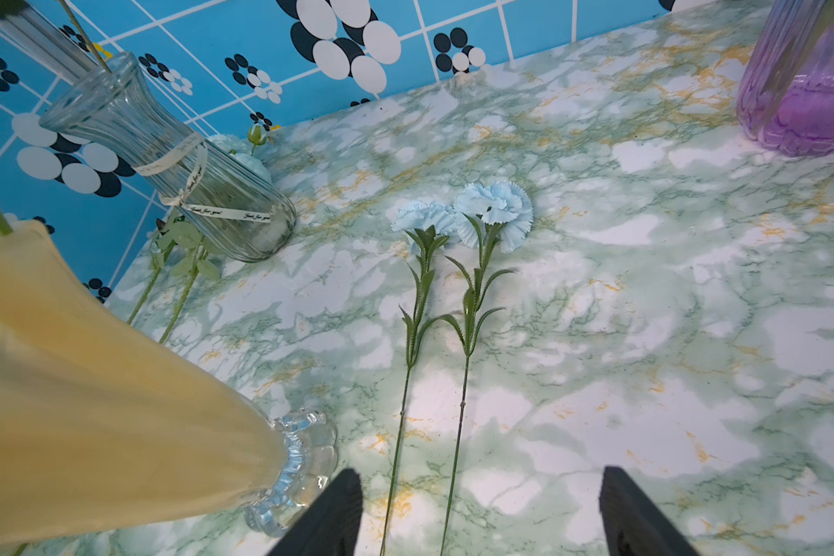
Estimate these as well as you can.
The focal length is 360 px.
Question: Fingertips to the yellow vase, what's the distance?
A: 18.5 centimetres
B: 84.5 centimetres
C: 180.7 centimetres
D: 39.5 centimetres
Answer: A

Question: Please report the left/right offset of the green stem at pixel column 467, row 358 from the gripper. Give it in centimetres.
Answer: 0.4 centimetres to the left

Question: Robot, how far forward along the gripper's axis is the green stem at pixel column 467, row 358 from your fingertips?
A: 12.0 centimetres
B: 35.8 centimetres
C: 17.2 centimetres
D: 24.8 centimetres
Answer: C

